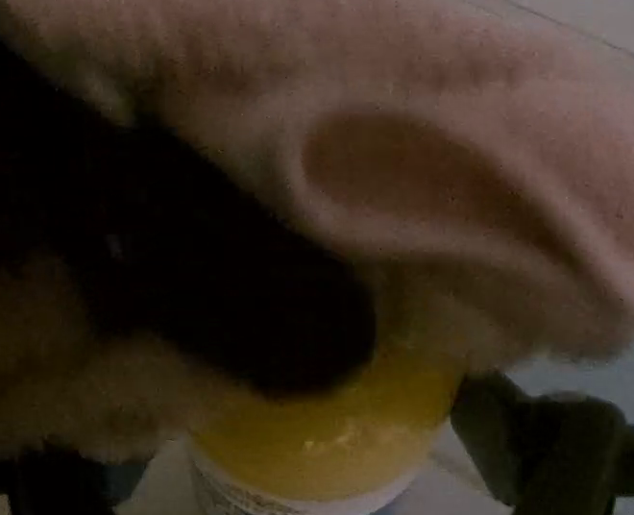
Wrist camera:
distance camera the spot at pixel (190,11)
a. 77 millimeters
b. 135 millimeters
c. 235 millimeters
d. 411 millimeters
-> a
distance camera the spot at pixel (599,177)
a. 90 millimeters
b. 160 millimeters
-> a
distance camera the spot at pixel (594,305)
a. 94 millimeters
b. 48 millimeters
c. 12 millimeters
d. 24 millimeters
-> a
